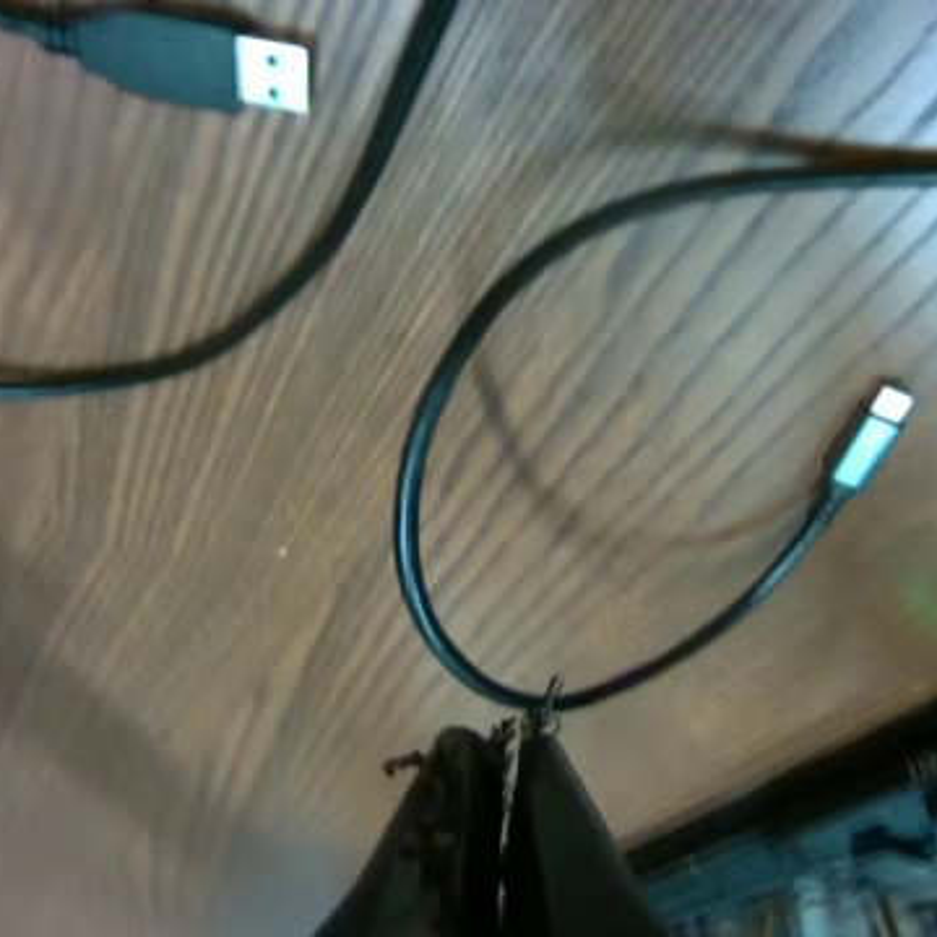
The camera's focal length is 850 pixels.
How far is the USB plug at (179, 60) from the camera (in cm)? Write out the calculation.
Physical span ~ 4.2 cm
Edges: (73, 41), (309, 85)
Span in pixels = sqrt((309 - 73)**2 + (85 - 41)**2) = 240 px
Depth = focal length * physical span / span in pixels = 850 * 4.2 / 240 = 14.9 cm
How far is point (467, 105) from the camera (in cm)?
15.9
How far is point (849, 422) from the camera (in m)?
0.212
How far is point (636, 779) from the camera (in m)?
0.367
